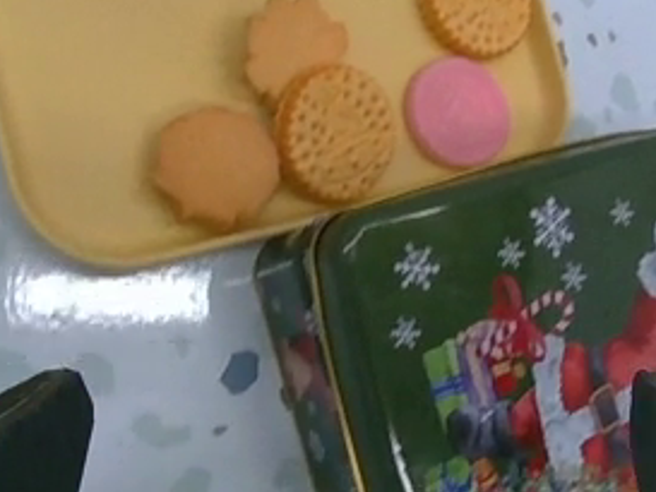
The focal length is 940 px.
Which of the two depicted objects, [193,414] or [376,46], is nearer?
[193,414]

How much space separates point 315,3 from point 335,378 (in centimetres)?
13.6

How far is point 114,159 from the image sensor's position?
0.315 metres

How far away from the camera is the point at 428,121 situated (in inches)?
14.04

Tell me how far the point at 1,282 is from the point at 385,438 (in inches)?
5.09

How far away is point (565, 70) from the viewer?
1.307 feet

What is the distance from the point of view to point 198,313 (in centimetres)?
32.1

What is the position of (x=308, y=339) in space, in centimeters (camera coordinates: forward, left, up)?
(29.7, 0.6, -2.9)

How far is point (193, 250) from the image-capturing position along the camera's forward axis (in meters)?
0.309

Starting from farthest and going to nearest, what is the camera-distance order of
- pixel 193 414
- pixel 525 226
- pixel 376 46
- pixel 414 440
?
pixel 376 46 > pixel 193 414 > pixel 525 226 > pixel 414 440

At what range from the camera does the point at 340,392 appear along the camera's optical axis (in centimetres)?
27.7

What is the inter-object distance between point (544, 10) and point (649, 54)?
6.8 centimetres

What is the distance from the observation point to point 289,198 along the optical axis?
333 mm

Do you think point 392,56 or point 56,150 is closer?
point 56,150

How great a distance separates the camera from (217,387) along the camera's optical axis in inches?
12.60

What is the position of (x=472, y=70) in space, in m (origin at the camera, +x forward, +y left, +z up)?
(0.365, -0.057, 0.069)

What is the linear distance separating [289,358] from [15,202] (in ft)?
0.331
